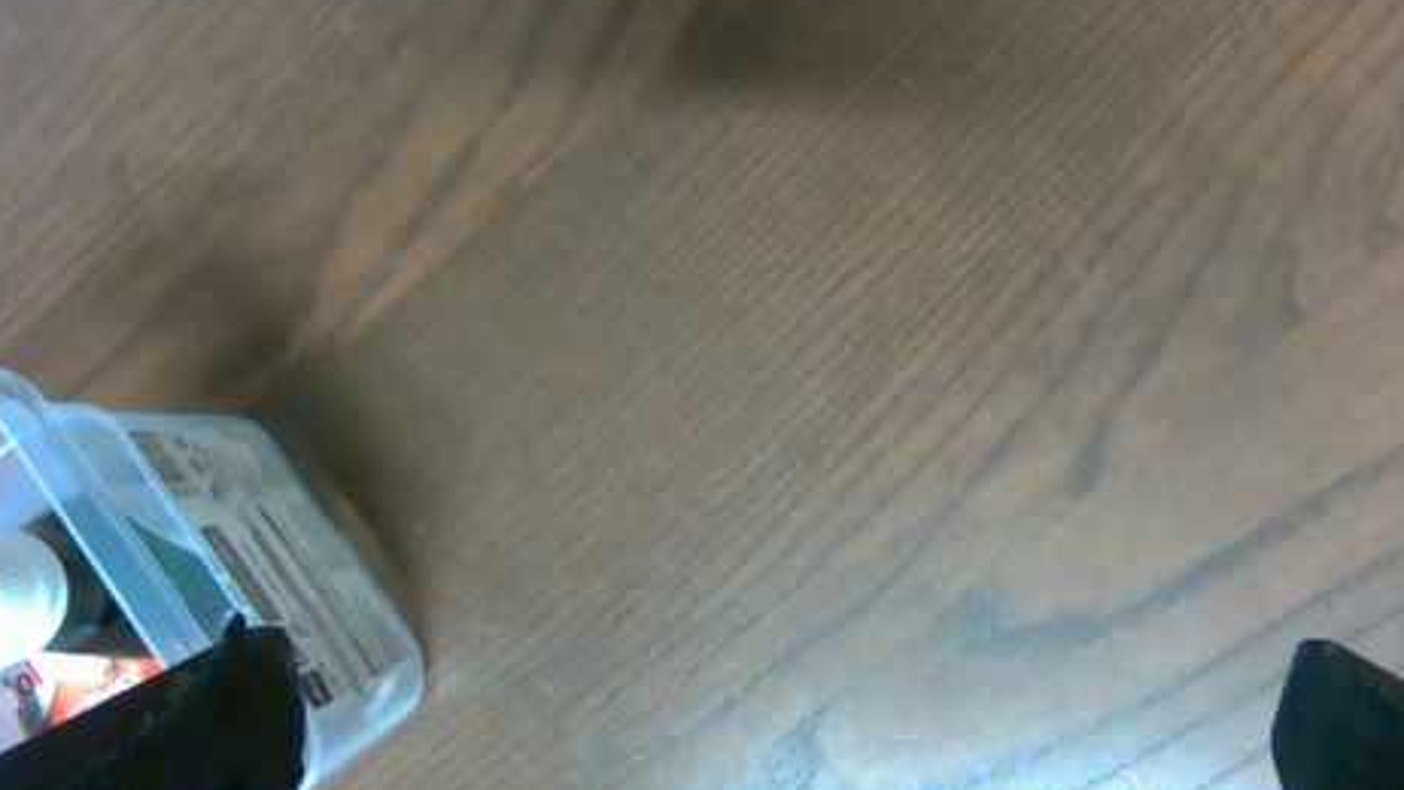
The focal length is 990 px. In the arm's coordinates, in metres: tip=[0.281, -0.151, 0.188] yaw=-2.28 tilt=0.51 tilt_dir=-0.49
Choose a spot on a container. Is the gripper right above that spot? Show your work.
Container: at (177, 496)
Spot straight below the gripper: (869, 522)
Gap right in the picture ~ -0.170 m
Gap up in the picture ~ 0.009 m
Picture right, in the arm's axes = (cos(yaw), sin(yaw)) = (cos(-2.28), sin(-2.28)) = (-0.651, -0.759)
Picture up, in the arm's axes = (-sin(yaw), cos(yaw)) = (0.759, -0.651)
Move = gap right * picture right + gap up * picture up = -0.170 * (-0.651, -0.759) + 0.009 * (0.759, -0.651) = (0.118, 0.123) m
New position = tip + move = (0.281, -0.151) + (0.118, 0.123) = (0.399, -0.028) m
Distance to move = sqrt(0.118**2 + 0.123**2) = 0.170 m
Lined up (within 0.02 m)? 0.170 >= 0.02, so no
